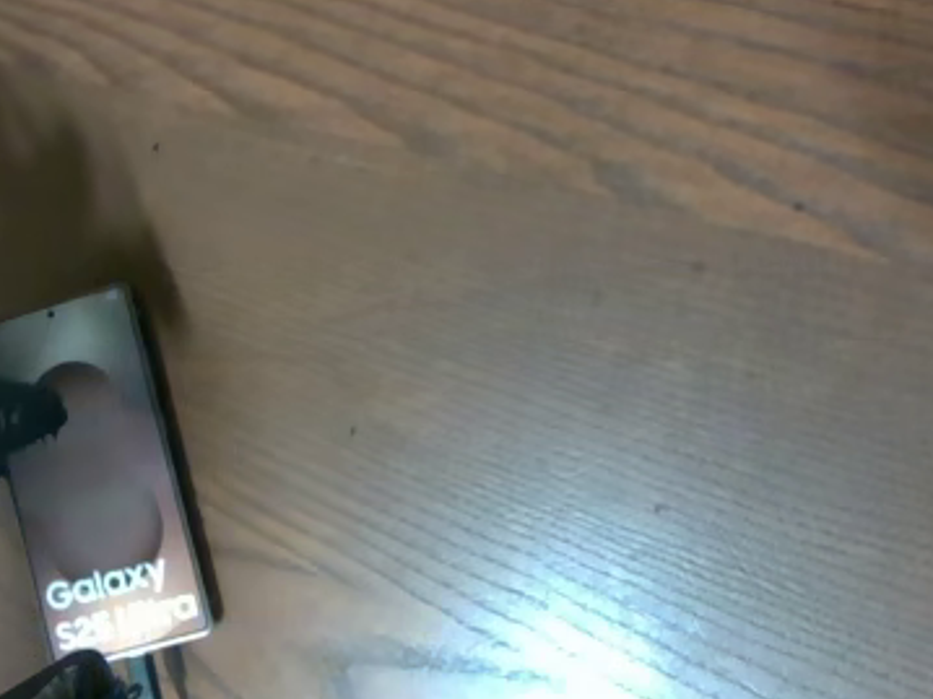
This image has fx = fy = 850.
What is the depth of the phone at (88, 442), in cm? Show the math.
Physical span: about 16.1 cm
Edges: (55, 305), (139, 653)
Span in the image = sqrt((139 - 55)^2 + (653 - 305)^2) = 358 px
Distance from the camera = focal length * physical span / span in the image = 850 * 16.1 / 358 = 38.2 cm
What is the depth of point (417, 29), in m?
0.335
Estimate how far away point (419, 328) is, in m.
0.339
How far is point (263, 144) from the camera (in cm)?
36.1
